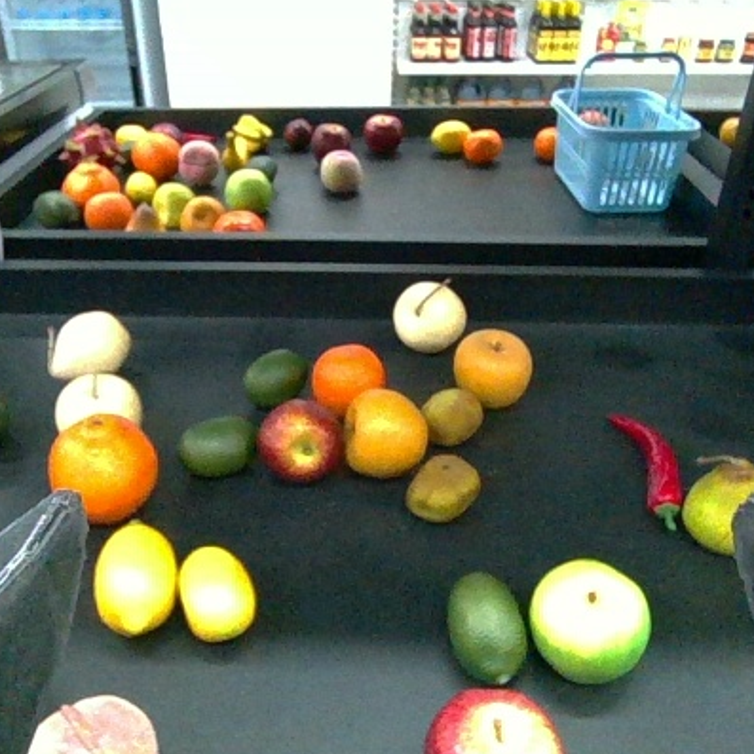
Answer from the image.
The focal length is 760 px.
What left/right and up/down correction puts the red apple at pixel (x=494, y=747) dead ahead of the jaws?
8.5 centimeters to the right and 37.4 centimeters down.

how much further forward from the gripper tips to the red apple at pixel (x=494, y=747)
20.3 centimeters.

